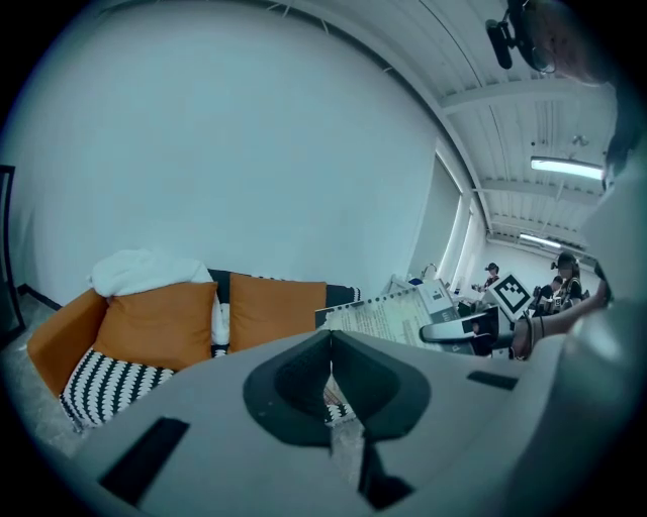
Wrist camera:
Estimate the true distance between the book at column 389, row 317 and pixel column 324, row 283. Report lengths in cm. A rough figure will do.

Roughly 71 cm.

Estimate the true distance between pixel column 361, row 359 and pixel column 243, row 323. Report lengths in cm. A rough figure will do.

Roughly 70 cm.

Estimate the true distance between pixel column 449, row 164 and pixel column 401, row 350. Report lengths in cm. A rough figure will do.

Roughly 284 cm.

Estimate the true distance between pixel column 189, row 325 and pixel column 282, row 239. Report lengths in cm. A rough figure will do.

Roughly 62 cm.

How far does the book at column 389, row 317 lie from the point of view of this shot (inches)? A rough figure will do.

Roughly 9 in.

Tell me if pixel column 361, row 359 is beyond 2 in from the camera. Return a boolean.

True

